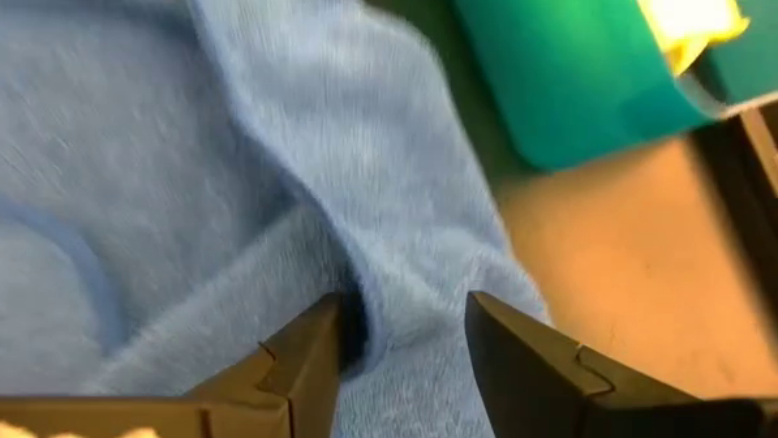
To point the jaws dead-on at the yellow cloth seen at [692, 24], how much should they move horizontally and vertically in the end effector's frame?
=> right 15.4 cm, up 8.2 cm
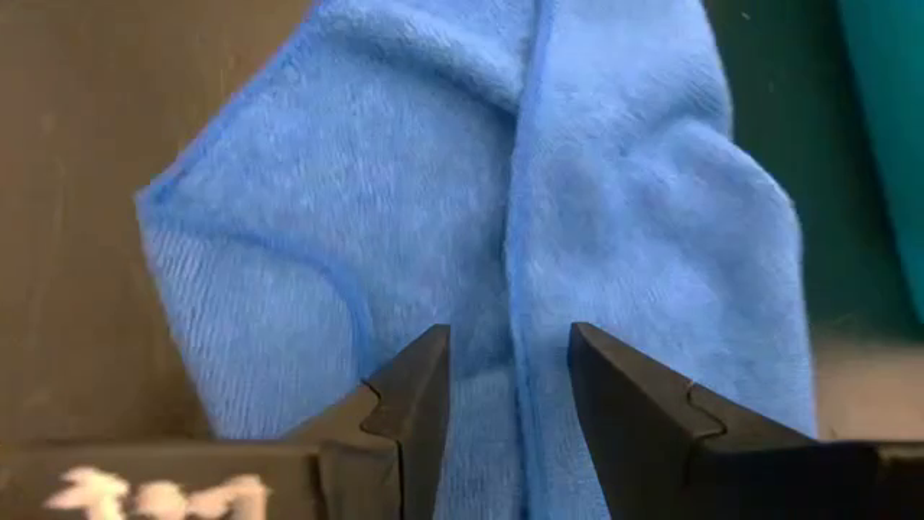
To point the jaws dead-on at the blue towel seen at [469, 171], how much should they move horizontally and vertically in the end effector's frame?
=> left 0.9 cm, up 3.5 cm
